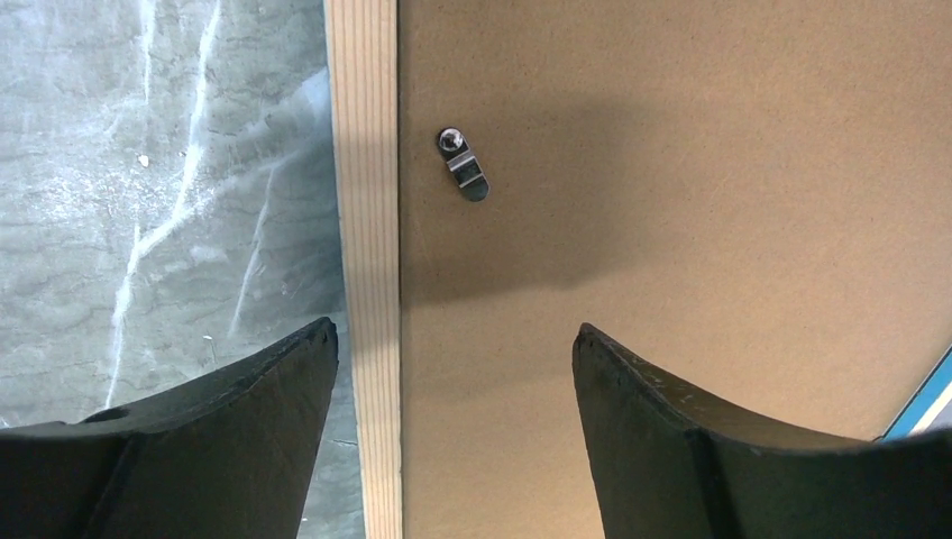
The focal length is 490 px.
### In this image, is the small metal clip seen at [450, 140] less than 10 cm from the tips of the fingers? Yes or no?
yes

